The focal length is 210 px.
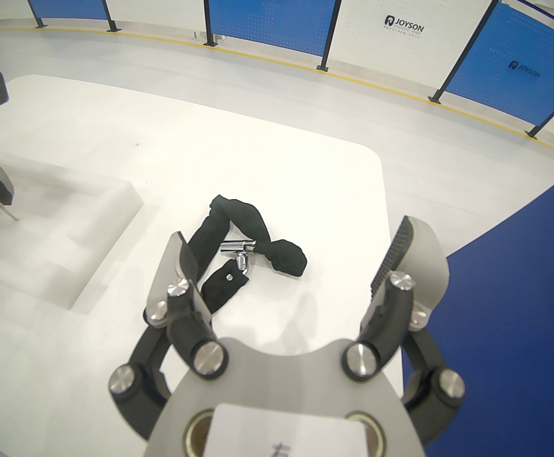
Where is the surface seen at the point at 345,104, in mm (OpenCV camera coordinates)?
(644, -1161, 2071)

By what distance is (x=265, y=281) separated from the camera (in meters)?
0.262

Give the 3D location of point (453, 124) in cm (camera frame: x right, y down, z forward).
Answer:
(190.5, -103.3, 219.0)

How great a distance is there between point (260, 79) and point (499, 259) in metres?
2.446

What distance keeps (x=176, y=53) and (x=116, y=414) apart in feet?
10.529

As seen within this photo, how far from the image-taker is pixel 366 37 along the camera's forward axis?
2209mm

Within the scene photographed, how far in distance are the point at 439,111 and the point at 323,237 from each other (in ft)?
9.906

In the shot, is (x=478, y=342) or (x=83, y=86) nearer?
(x=478, y=342)

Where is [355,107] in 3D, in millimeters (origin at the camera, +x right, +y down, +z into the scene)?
(744, -1129, 2067)

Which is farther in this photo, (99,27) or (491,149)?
(99,27)

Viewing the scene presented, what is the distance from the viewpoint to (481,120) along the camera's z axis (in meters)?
2.427

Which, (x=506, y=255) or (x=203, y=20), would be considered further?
(x=203, y=20)

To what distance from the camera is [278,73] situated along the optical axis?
229.7 cm

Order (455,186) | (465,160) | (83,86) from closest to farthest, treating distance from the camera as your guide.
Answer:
1. (83,86)
2. (455,186)
3. (465,160)

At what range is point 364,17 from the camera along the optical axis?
208.4cm

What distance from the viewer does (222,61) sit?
229.1 centimetres

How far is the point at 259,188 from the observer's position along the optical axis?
13.93 inches

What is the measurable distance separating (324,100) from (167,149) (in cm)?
209.9

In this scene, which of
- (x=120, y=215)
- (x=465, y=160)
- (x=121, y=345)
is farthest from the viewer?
(x=465, y=160)

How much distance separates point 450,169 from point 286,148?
1865 millimetres

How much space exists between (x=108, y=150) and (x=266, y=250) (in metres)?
0.358

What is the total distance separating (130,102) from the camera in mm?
445

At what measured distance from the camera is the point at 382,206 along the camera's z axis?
372mm
